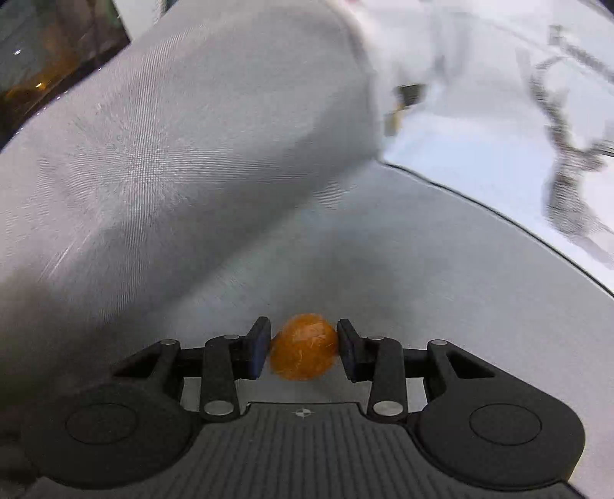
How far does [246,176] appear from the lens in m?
0.155

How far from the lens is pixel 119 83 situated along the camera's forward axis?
97mm

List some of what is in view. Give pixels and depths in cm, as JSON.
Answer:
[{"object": "small round orange fruit", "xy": [303, 347], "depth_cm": 12.5}]

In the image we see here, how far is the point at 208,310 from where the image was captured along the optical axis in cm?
20.9

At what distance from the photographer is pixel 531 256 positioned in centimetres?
18.6

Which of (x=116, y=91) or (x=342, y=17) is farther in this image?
(x=342, y=17)

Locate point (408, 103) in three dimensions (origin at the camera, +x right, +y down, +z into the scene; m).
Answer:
(0.101, -0.154, 0.239)

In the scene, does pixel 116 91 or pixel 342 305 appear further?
pixel 342 305

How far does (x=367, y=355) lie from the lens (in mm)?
95

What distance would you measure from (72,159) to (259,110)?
3.97 inches

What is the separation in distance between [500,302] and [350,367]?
151 millimetres

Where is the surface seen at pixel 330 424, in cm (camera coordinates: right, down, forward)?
(0.5, 3.4, 5.2)

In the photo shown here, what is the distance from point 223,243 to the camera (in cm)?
18.2

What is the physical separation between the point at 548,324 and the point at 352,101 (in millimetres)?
227

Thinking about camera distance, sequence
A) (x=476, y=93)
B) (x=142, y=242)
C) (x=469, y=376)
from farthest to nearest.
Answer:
(x=476, y=93), (x=142, y=242), (x=469, y=376)

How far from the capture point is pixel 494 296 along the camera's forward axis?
179mm

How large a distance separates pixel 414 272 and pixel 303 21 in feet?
0.619

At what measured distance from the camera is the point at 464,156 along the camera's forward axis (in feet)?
0.802
